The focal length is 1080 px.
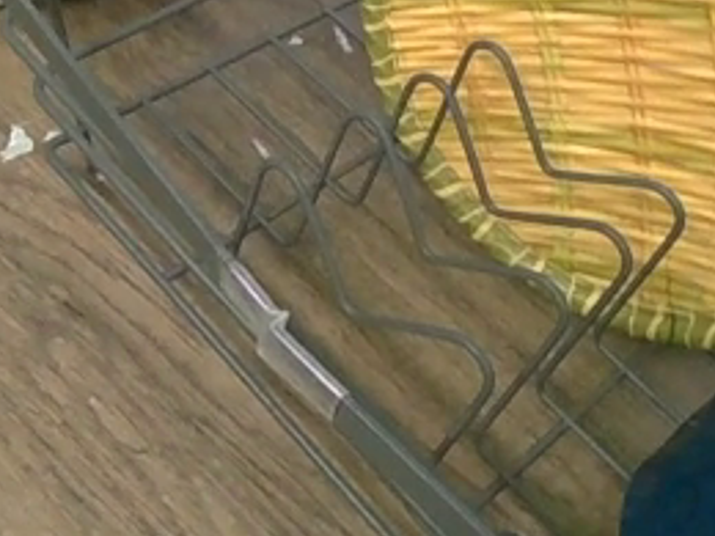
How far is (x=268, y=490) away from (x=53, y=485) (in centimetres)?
6.2

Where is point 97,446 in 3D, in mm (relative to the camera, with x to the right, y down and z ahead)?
(-76, 52, 311)

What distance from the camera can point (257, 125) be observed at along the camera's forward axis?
15.61 inches

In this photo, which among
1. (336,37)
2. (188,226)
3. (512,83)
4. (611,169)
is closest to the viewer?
(188,226)

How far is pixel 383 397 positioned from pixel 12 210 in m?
0.137

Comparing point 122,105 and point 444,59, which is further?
point 122,105

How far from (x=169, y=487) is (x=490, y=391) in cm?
10.1

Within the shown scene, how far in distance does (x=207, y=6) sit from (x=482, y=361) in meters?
0.182

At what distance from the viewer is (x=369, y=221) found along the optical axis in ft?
1.255

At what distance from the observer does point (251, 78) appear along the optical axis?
0.410 m

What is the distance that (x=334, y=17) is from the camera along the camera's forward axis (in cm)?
43.3

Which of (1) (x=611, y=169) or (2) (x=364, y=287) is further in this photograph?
(2) (x=364, y=287)

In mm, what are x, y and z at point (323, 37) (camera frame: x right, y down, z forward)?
(-14, -94, 432)

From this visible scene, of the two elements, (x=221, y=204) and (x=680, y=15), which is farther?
(x=221, y=204)

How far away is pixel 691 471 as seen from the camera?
0.943 ft

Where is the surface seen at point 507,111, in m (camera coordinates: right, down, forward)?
(0.048, -0.051, 0.353)

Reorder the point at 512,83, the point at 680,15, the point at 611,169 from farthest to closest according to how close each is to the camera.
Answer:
the point at 611,169
the point at 512,83
the point at 680,15

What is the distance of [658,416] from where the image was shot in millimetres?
362

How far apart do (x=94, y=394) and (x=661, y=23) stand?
195mm

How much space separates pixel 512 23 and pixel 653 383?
128 mm

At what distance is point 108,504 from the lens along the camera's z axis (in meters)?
0.302

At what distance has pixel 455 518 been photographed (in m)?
0.208

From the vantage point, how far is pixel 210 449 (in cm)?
32.0
